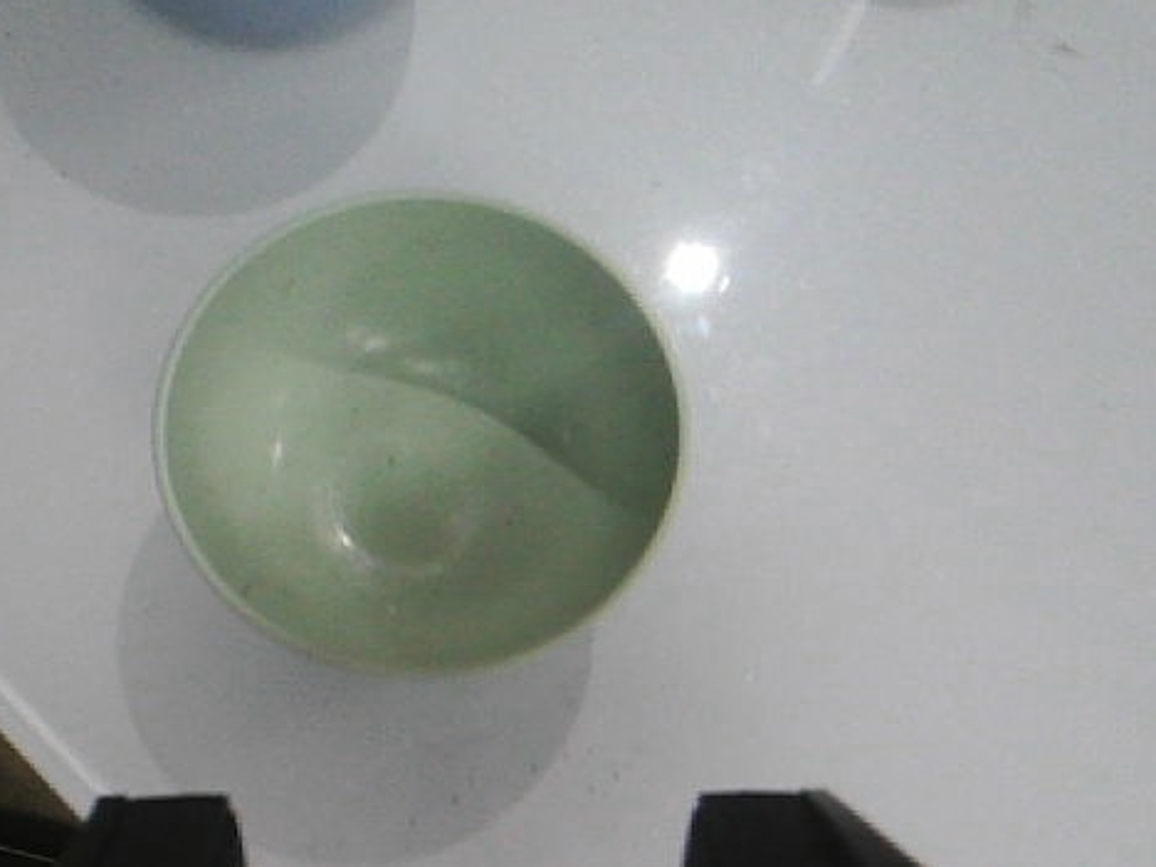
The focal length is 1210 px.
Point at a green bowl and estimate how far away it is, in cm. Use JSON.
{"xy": [421, 426], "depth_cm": 35.4}
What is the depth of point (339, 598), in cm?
33.4
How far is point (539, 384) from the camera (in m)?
0.345
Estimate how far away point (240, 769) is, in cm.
34.2
